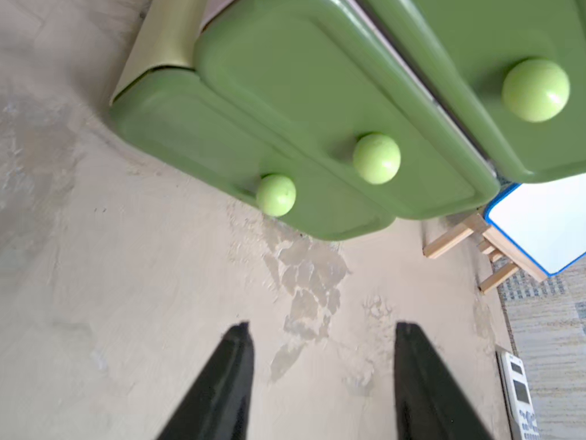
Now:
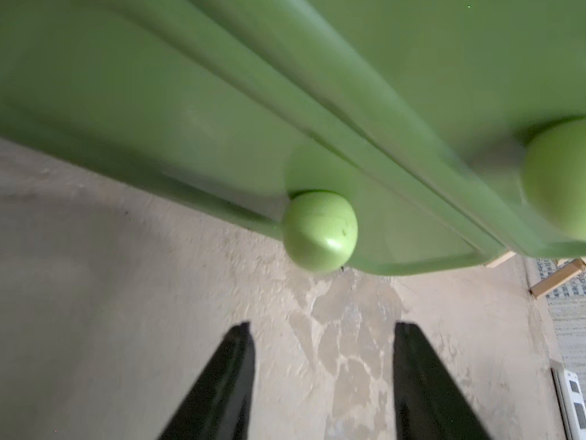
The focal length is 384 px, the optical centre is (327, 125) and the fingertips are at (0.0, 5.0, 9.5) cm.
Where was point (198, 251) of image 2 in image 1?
[213, 210]
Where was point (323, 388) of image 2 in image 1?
[284, 300]
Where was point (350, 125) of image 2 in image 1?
[290, 144]
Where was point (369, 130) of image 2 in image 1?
[299, 146]
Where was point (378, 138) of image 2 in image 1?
[304, 150]
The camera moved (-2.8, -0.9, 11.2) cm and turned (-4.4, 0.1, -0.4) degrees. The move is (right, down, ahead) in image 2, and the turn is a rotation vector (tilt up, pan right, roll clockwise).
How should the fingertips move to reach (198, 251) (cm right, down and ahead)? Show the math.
Match in image 1: (213, 210)
Lens distortion: small
With the camera's turn undone = (213, 210) rotated by (4.4, -0.1, 0.4) degrees = (213, 179)
Disparity in y = 179 - 251 = -72 px
Pixels from centre = 179 - 125 = 54 px
Depth = (focal length * move down - pixels from centre * move ahead) / disparity = (384 * (-0.9) - 54 * 11.2) / (-72) = (-345.6 - 604.8) / (-72) = -950.4 / (-72) = 13.2 cm
Right of the camera ~ -4.4 cm
Down from the camera ~ 4.0 cm
From the fingertips = (right, down, depth) - fingertips = (-4.4, 4.0, 13.2) - (0.0, 5.0, 9.5) = (-4.4, -1.0, 3.7) cm
Between the fingers? no
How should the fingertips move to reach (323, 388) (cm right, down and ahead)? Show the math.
Match in image 1: (284, 300)
Lens distortion: small
With the camera's turn undone = (284, 300) rotated by (4.4, -0.1, 0.4) degrees = (284, 265)
Disparity in y = 265 - 388 = -123 px
Pixels from centre = 265 - 125 = 140 px
Depth = (focal length * move down - pixels from centre * move ahead) / disparity = (384 * (-0.9) - 140 * 11.2) / (-123) = (-345.6 - 1568) / (-123) = -1913.6 / (-123) = 15.6 cm
Right of the camera ~ -0.1 cm
Down from the camera ~ 10.0 cm
From the fingertips = (right, down, depth) - fingertips = (-0.1, 10.0, 15.6) - (0.0, 5.0, 9.5) = (-0.1, 5.0, 6.1) cm
Between the fingers? no
